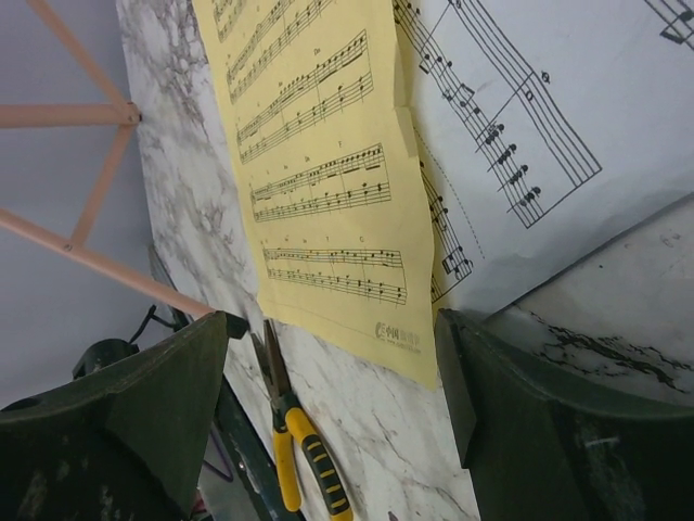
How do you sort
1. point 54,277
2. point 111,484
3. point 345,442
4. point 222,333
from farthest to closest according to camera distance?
point 54,277
point 345,442
point 222,333
point 111,484

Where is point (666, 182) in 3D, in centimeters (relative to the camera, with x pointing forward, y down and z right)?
(9.3, -1.8, 7.0)

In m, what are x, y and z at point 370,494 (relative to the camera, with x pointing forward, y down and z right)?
(0.253, 0.138, 0.012)

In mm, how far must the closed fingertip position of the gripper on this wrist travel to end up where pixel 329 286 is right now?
82

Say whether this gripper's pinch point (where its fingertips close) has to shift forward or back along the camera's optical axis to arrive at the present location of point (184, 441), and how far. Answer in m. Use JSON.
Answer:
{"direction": "back", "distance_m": 0.043}

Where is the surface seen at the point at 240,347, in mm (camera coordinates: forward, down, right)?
(424, 84, -110)

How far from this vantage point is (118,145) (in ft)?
1.30

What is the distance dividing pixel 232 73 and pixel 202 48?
0.240ft

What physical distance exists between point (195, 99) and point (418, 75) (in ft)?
0.93

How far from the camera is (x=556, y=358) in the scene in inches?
4.98

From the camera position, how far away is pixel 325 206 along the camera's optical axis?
21.3 cm

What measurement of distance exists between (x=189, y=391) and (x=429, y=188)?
4.09 inches

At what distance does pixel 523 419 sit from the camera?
7.5cm

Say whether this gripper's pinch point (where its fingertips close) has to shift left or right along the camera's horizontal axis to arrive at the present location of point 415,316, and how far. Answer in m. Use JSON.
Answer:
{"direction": "right", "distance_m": 0.032}

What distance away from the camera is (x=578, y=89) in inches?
4.12

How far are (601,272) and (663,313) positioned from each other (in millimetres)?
16

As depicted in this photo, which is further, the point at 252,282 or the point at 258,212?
the point at 252,282

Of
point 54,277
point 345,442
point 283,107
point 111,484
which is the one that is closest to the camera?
point 111,484

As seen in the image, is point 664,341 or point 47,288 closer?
point 664,341

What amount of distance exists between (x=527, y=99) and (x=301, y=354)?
22.3 cm

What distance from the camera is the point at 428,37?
141 mm

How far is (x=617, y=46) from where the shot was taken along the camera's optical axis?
3.77 inches

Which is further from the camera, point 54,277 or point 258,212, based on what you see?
point 54,277

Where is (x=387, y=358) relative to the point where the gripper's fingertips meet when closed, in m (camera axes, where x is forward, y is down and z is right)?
(0.050, 0.025, 0.023)

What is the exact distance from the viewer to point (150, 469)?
0.290ft

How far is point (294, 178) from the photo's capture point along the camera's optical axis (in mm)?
235

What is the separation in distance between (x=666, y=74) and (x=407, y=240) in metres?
0.09
